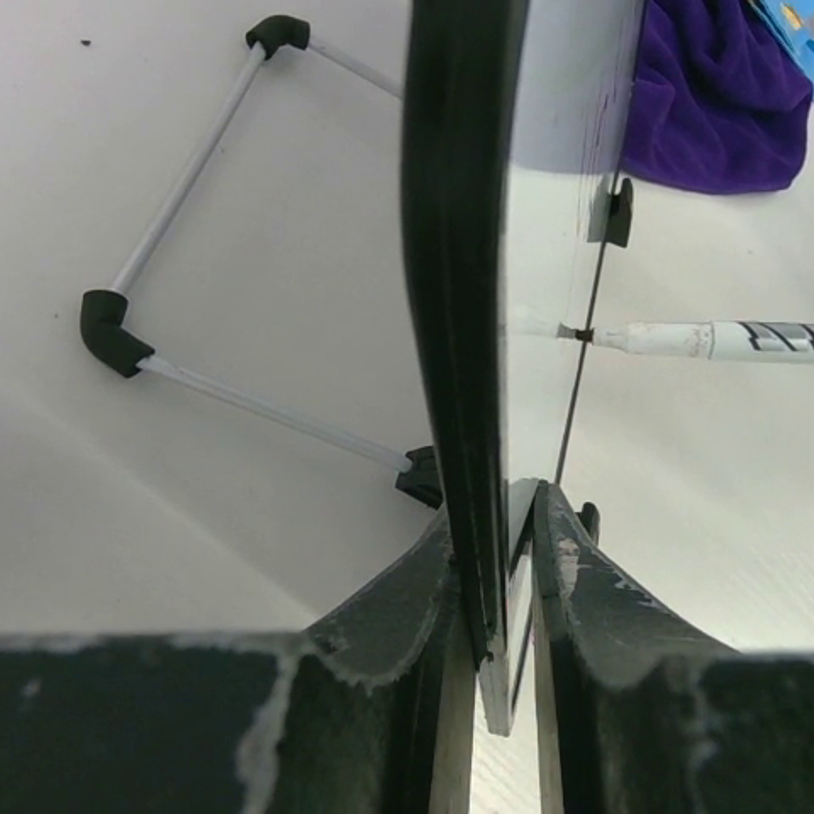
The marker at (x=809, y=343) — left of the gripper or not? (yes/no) No.
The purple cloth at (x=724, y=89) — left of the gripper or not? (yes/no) No.
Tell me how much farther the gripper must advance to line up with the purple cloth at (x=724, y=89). Approx. 13.2 inches.
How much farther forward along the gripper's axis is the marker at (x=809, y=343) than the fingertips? Approx. 1.7 inches.
